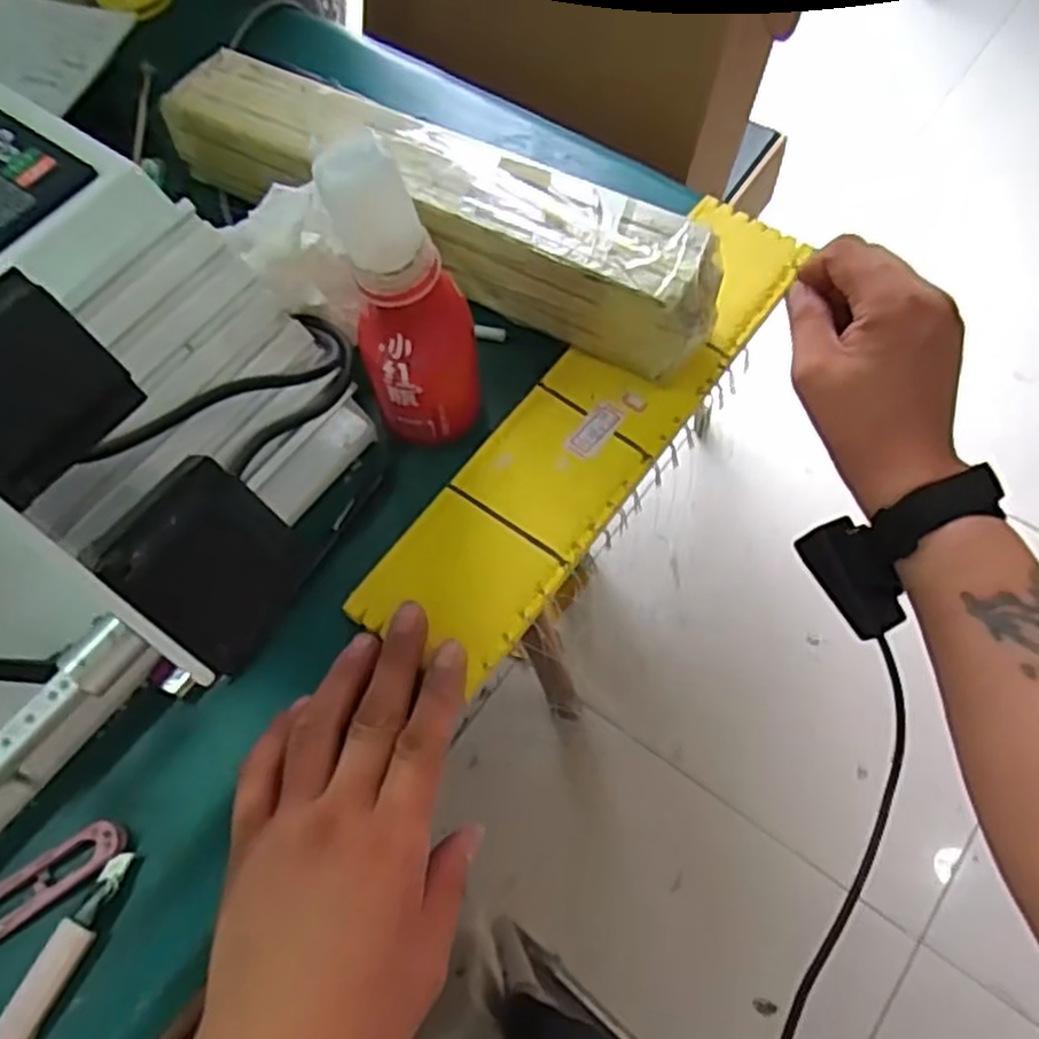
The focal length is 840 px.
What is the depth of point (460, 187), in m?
0.470
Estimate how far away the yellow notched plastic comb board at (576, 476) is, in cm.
47.0
